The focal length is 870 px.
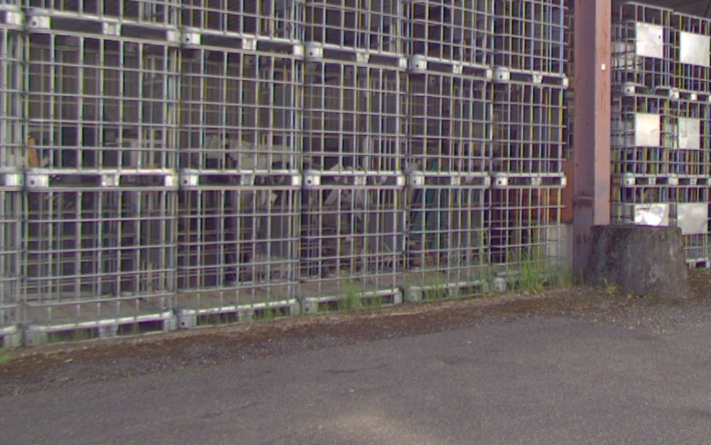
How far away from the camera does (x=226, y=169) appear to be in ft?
27.3

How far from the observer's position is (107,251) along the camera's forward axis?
27.8 feet

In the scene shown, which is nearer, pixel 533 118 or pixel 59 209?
pixel 59 209

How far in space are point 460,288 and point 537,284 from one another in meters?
1.14

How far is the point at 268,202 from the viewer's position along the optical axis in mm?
9079

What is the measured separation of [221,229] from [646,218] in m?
5.59

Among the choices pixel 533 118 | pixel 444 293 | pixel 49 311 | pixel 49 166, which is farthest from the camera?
pixel 533 118

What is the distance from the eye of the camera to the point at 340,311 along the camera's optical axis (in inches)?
324

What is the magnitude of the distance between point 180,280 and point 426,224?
8.26 ft

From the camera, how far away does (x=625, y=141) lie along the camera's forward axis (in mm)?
12217

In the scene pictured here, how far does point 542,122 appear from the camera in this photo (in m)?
10.0

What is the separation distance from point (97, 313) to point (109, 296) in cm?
96

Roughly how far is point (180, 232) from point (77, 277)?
1.00 m

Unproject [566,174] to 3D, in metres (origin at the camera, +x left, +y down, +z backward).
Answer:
(-2.52, -0.55, -10.25)

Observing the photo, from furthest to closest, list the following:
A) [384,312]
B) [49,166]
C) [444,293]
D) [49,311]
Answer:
1. [444,293]
2. [384,312]
3. [49,166]
4. [49,311]

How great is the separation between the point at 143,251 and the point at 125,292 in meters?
0.61

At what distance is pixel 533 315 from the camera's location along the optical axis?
8.39m

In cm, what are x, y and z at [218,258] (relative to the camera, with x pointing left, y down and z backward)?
(138, 34, -905)

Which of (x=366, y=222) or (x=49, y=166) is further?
(x=366, y=222)

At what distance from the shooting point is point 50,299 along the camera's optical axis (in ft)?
26.1

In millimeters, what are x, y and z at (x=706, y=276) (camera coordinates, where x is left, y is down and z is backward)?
(-4560, 671, -11134)

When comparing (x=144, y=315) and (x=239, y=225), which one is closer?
(x=144, y=315)

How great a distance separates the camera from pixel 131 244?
28.0 feet
